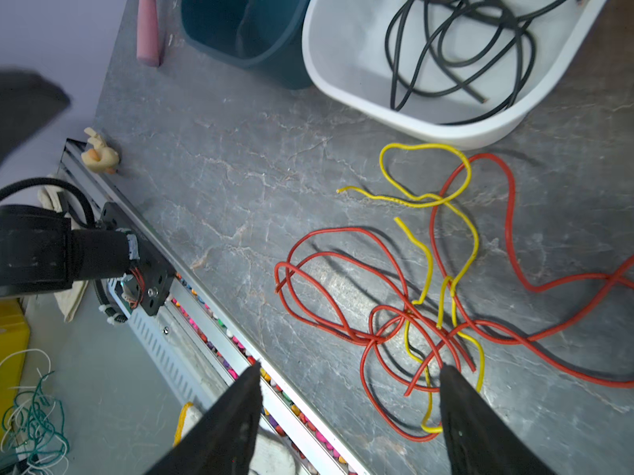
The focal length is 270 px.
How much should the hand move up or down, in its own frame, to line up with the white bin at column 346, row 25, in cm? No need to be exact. The gripper should go 13 centimetres up.
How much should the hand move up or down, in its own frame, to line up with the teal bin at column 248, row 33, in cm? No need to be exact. It's 14 centimetres up.
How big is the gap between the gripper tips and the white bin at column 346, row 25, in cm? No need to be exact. Around 23 centimetres, I'd say.
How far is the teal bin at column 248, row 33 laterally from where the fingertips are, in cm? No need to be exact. Estimate: 11 centimetres left.
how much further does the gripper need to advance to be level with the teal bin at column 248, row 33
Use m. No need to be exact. 0.30 metres.
